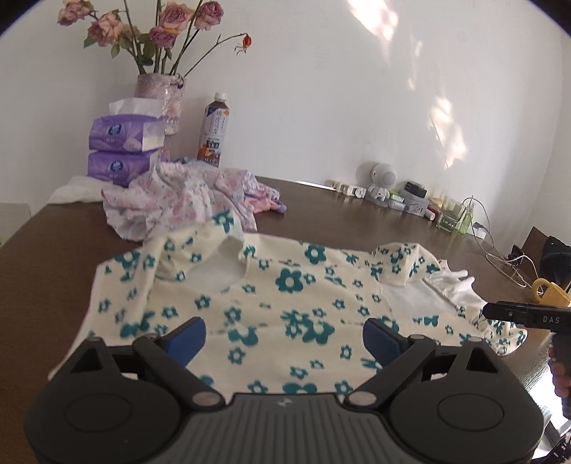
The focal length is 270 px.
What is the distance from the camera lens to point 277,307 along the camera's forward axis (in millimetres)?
260

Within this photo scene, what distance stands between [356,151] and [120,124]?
65.1 cm

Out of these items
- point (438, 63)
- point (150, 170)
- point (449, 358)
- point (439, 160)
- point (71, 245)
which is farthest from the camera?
point (439, 160)

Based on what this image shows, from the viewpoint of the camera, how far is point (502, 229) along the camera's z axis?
43.44 inches

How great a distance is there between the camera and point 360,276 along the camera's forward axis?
34.5 cm

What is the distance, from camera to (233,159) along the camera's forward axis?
68.7 centimetres

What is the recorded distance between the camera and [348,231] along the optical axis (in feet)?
1.669

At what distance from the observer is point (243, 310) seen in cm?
23.4

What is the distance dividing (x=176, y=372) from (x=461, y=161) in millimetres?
1149

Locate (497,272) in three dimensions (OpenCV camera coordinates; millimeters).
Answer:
(605, 38, 580)

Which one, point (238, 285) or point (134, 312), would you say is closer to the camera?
point (134, 312)

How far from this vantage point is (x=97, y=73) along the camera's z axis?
44.3cm

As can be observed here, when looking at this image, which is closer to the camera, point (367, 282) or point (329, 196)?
point (367, 282)

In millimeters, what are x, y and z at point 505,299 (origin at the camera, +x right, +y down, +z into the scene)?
(491, 91, 435)

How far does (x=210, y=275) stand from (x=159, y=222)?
0.352 ft

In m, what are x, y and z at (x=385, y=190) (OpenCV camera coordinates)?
(0.317, -0.216, 0.784)

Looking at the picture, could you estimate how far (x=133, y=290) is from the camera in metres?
0.199

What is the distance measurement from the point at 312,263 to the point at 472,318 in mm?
241

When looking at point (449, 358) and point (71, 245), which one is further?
point (71, 245)

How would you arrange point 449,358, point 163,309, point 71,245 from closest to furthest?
point 449,358 → point 163,309 → point 71,245

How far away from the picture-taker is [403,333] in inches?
9.83

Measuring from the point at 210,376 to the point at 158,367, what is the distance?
0.360 ft

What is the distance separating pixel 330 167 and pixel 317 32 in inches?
16.58
